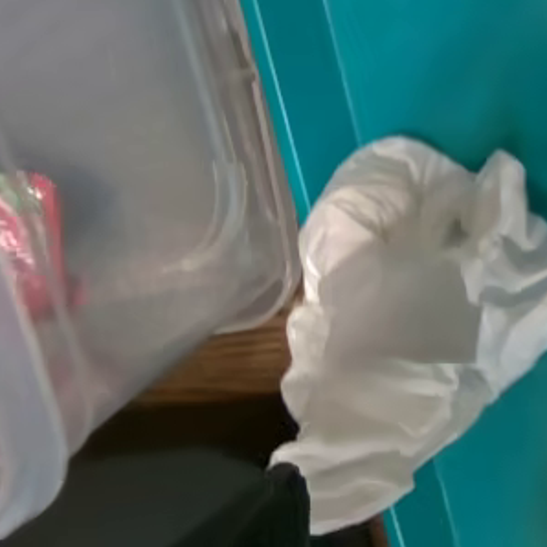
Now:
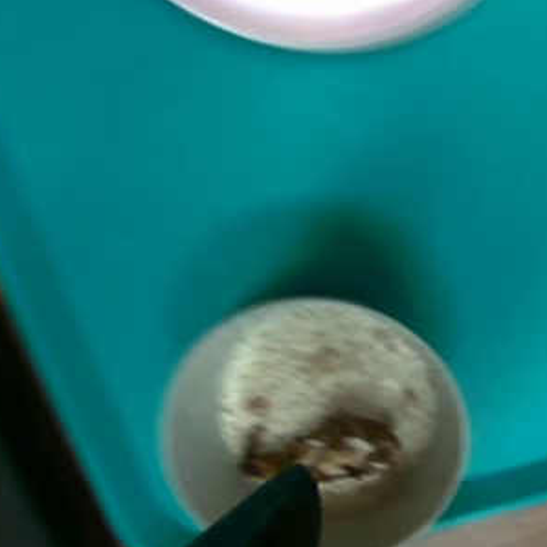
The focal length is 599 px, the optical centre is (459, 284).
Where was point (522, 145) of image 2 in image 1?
out of view
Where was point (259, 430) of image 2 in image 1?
out of view
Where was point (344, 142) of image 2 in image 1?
out of view
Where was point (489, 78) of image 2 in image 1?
out of view
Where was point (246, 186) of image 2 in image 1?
out of view
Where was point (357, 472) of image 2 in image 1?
out of view
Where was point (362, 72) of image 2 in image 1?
out of view
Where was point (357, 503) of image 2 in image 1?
out of view
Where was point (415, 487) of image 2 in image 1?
out of view
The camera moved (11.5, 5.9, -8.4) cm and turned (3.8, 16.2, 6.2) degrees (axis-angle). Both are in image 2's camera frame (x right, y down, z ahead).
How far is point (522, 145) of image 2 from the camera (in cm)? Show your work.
In image 1: out of view, so can't triangulate
Depth ≈ 26.1 cm
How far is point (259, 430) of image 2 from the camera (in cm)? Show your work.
In image 1: out of view, so can't triangulate
Depth ≈ 26.5 cm
